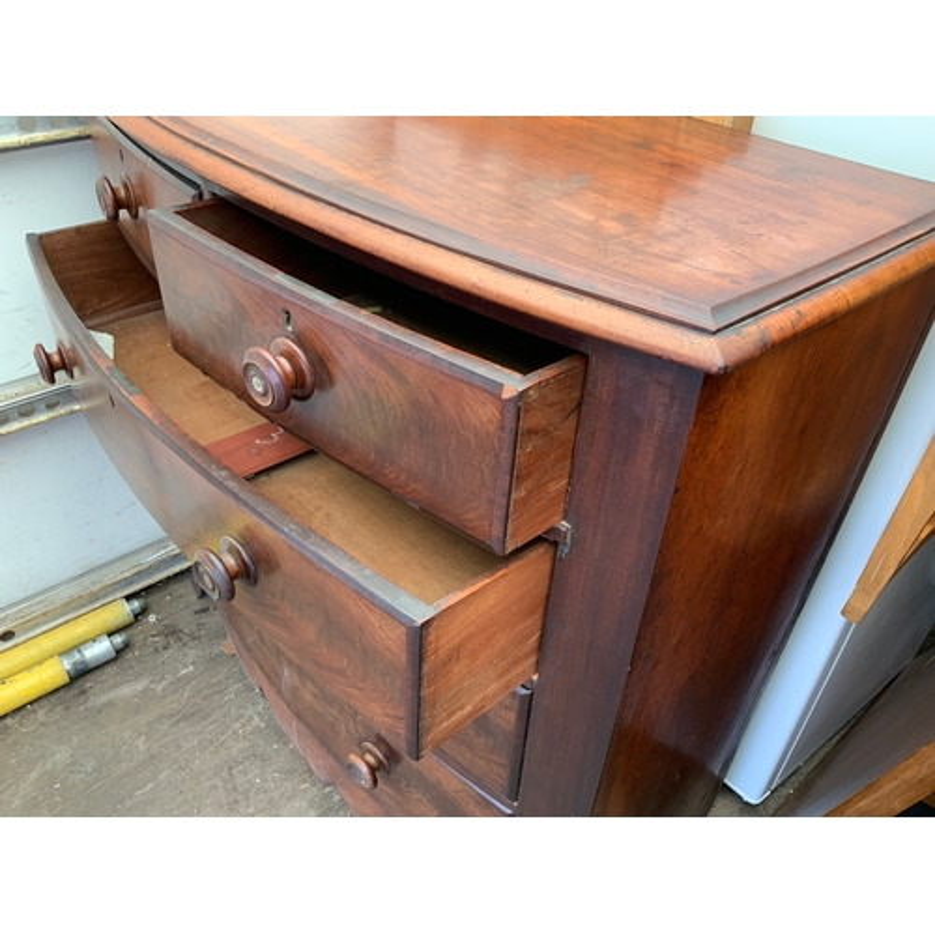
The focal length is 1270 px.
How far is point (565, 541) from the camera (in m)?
1.267
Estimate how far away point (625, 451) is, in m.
1.170
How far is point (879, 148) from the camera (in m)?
1.538
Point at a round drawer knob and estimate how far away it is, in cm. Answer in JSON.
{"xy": [277, 374], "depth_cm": 128.0}
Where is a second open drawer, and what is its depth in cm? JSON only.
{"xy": [292, 518], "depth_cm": 126.7}
